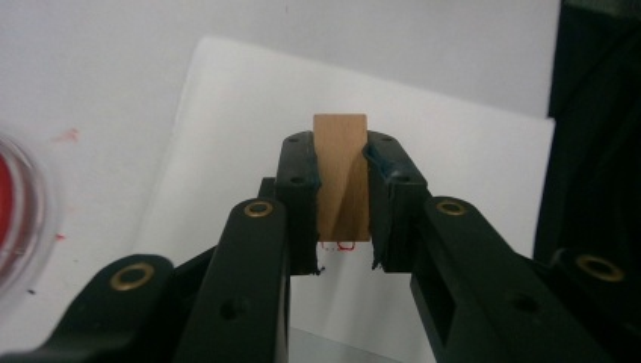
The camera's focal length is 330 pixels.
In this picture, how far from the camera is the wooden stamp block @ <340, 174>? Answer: The wooden stamp block @ <340, 174> sits about 102mm away.
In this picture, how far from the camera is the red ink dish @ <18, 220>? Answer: The red ink dish @ <18, 220> sits about 122mm away.
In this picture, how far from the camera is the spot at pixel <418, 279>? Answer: The spot at pixel <418, 279> sits about 82mm away.
